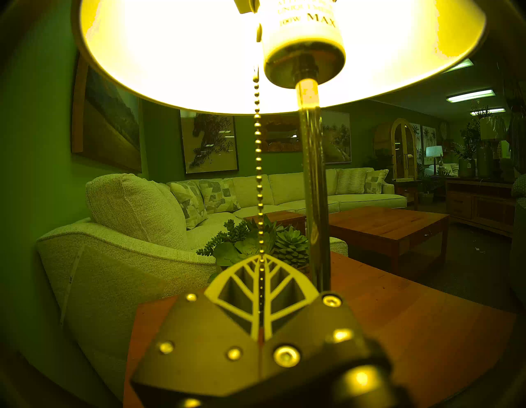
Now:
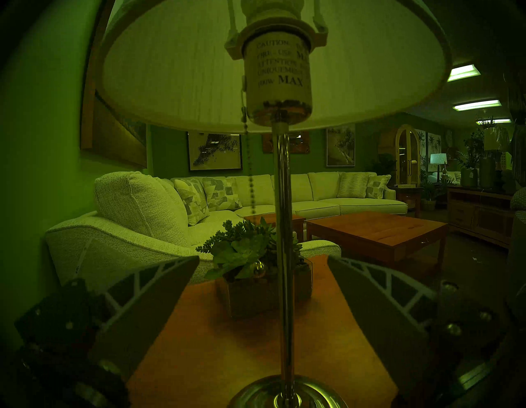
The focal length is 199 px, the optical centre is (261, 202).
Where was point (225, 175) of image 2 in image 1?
[222, 176]
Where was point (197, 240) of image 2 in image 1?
[197, 244]
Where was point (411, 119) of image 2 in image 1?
[405, 113]
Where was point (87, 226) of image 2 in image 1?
[79, 232]
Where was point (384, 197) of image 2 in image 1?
[382, 191]
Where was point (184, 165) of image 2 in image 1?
[180, 169]
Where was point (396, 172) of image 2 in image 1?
[393, 166]
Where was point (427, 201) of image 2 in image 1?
[425, 194]
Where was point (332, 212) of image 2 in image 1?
[332, 209]
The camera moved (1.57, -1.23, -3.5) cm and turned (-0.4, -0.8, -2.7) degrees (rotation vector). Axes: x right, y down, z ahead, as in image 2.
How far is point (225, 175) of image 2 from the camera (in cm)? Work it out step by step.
Match in image 1: (222, 176)
Lens distortion: small
With the camera's turn undone = (222, 176) rotated by (0.4, 0.8, 2.7) degrees = (226, 173)
Disparity in y = 173 - 175 = -2 px, too small to triangulate
Estimated depth ~ 275.0 cm
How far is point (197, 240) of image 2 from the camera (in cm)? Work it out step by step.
Match in image 1: (197, 244)
Lens distortion: small
With the camera's turn undone = (197, 244) rotated by (0.4, 0.8, 2.7) degrees = (198, 239)
Disparity in x = 198 - 197 = 1 px, too small to triangulate
Estimated depth ~ 127.6 cm
